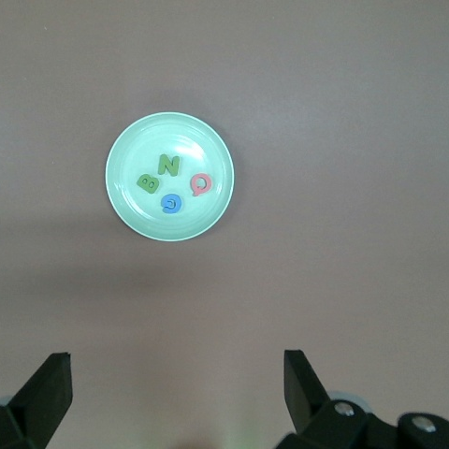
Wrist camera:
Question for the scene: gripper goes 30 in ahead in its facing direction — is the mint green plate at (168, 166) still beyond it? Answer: no
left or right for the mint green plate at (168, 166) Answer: Left for the mint green plate at (168, 166).
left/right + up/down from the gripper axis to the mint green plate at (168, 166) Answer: You'd move 1.4 in to the left and 4.2 in up.
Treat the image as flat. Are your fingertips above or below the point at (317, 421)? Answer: In the image, the fingertips are above the point at (317, 421).
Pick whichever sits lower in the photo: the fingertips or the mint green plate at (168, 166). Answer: The fingertips are lower in the photo.
